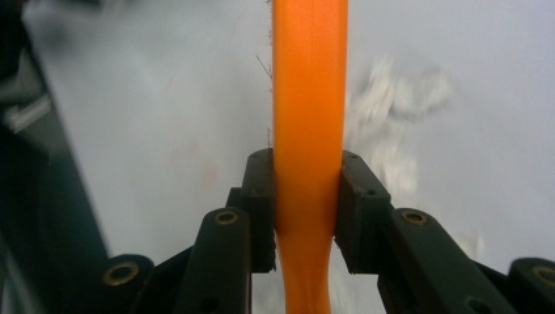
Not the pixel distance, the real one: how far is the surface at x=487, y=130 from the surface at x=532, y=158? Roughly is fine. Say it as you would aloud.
Thirty-five millimetres.
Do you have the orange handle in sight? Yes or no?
Yes.
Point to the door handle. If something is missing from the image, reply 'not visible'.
not visible
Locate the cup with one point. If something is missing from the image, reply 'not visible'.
not visible
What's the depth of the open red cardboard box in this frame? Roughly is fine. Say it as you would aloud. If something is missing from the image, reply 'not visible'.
not visible
